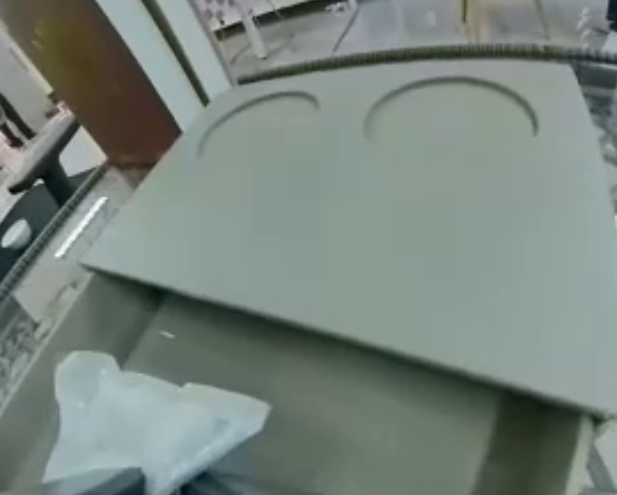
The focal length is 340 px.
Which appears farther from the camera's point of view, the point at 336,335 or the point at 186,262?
the point at 186,262

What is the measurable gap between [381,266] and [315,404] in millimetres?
63

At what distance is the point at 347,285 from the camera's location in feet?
0.402

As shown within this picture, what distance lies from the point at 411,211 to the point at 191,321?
120 mm

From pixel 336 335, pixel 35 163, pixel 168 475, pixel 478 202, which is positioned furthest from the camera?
pixel 35 163

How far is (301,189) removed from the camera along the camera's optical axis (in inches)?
6.41

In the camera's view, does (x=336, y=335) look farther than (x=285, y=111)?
No

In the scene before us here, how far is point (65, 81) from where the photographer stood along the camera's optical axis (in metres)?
0.269

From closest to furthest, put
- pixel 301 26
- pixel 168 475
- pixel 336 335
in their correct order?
1. pixel 168 475
2. pixel 336 335
3. pixel 301 26

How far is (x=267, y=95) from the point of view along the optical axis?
23.6 centimetres

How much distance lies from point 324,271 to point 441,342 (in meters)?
0.046

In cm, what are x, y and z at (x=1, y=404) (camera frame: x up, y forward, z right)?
(-12.5, 18.3, -23.9)

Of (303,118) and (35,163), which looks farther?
(35,163)

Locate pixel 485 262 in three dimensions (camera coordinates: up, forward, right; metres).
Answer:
(-0.004, 0.116, 0.057)

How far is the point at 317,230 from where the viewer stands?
14.3cm

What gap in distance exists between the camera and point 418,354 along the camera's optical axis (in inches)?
3.98

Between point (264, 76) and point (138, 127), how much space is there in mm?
159

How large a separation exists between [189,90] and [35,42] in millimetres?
156

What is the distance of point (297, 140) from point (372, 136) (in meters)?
0.040

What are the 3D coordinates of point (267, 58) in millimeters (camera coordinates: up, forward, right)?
(1357, 2419, -219)

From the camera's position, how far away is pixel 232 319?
17.2 cm

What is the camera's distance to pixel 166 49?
0.255m

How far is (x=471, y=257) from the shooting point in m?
0.118
